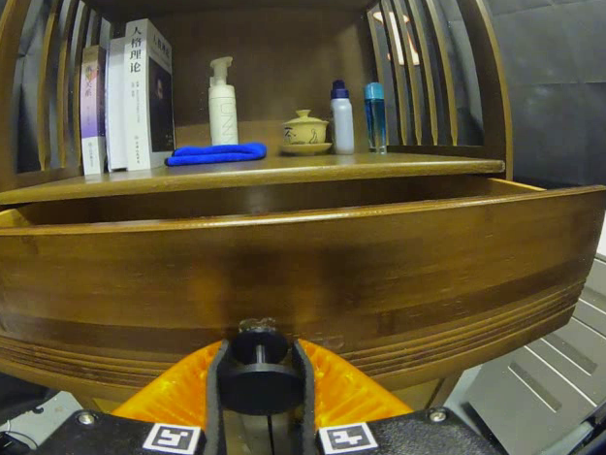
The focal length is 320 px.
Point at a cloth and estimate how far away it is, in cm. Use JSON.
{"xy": [216, 154], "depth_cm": 45.2}
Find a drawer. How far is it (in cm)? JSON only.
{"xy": [252, 277], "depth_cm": 14.0}
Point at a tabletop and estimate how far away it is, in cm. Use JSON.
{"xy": [252, 176], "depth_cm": 25.4}
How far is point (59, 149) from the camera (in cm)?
38.4
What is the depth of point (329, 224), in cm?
13.5
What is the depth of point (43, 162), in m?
0.340
